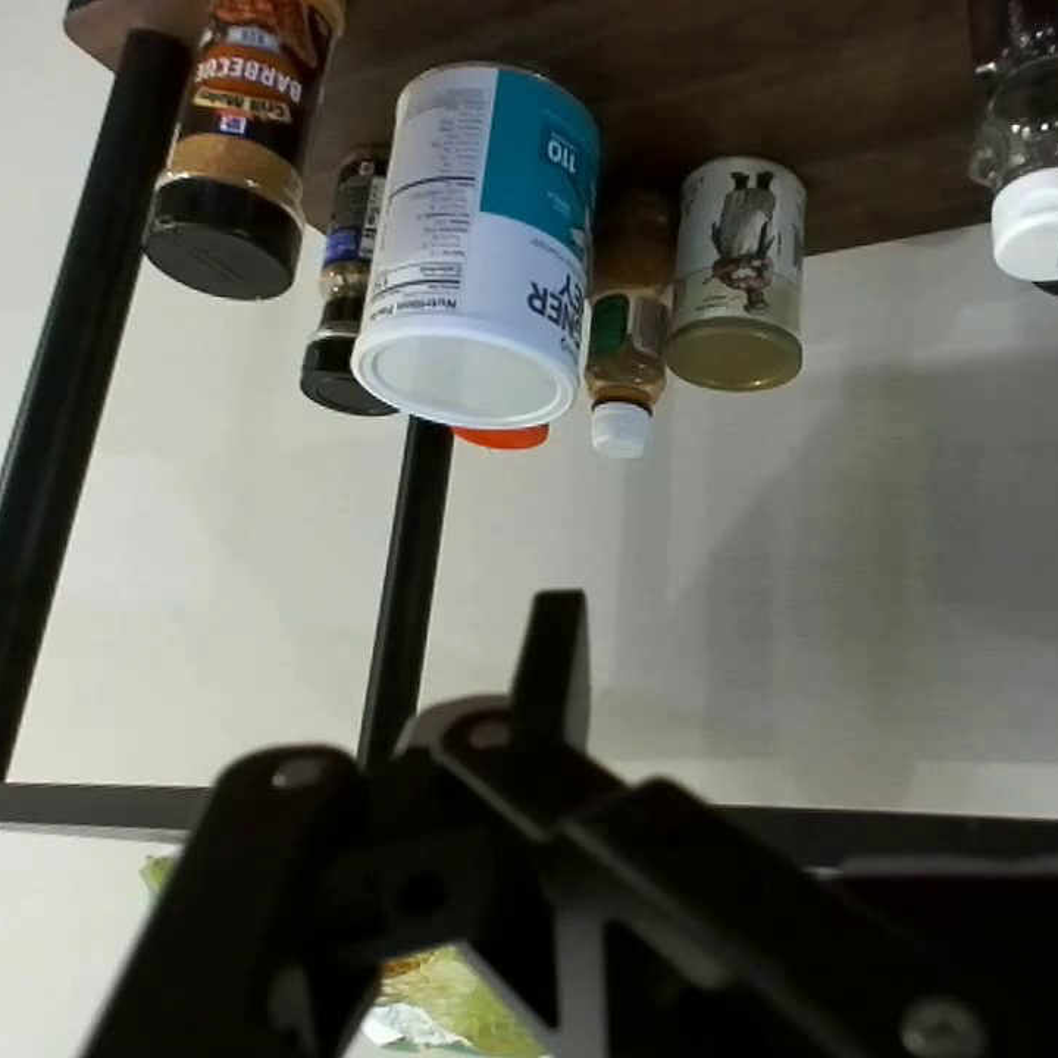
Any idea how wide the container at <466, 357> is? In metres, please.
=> About 0.093 m.
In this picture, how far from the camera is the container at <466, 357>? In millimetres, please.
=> Roughly 475 mm from the viewpoint.
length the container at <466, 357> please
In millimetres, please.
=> It measures roughly 167 mm.
